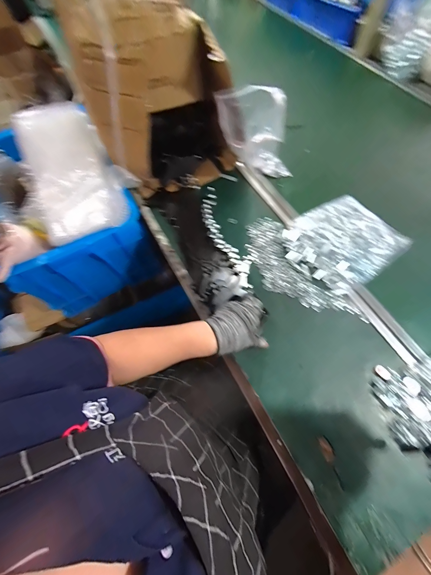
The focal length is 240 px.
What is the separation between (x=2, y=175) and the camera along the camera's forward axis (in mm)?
696

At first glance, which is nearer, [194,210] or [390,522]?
[390,522]

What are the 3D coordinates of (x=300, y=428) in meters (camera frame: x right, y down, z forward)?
(0.148, 0.245, 0.422)

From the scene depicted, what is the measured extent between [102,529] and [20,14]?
2291 mm

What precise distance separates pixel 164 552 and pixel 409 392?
17.03 inches

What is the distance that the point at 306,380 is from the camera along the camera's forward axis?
1.484 feet

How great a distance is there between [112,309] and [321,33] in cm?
142.5

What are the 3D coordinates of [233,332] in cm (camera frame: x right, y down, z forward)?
(3.0, 7.4, 39.7)

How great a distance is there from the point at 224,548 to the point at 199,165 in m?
0.718

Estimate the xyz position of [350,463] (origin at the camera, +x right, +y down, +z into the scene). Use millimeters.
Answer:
(221, 288, 398)

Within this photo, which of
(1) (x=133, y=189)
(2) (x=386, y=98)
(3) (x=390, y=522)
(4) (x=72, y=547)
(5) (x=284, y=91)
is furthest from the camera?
(5) (x=284, y=91)

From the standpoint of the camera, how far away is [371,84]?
1040 mm

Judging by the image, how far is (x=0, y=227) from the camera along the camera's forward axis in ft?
1.719

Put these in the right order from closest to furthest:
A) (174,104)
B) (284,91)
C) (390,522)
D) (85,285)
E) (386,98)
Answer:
(390,522) → (174,104) → (85,285) → (386,98) → (284,91)

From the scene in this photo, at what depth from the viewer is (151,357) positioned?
382 mm

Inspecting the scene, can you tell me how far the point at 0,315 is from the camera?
1003 mm

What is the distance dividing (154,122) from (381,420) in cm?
76.1

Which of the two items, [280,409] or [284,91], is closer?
[280,409]

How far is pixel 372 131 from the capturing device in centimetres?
112.5

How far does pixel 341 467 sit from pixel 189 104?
2.607 ft

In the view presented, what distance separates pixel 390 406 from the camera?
0.415 metres

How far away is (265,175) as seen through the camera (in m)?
0.659

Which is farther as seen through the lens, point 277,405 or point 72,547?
point 277,405
